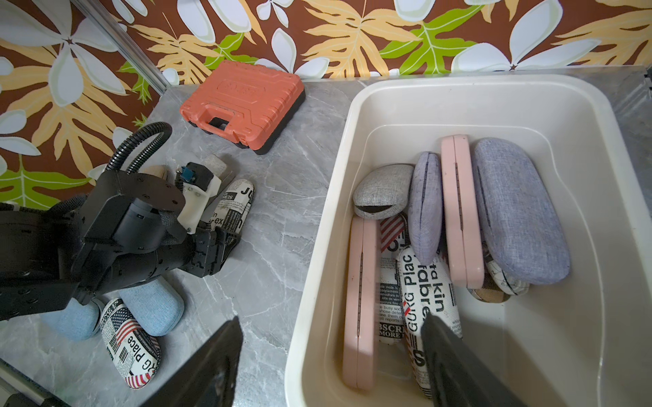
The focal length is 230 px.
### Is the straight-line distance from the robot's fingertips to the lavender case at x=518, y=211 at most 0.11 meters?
no

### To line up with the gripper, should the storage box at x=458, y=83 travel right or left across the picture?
left

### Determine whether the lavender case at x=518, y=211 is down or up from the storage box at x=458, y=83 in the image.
down

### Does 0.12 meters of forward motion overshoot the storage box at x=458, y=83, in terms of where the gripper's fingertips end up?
no

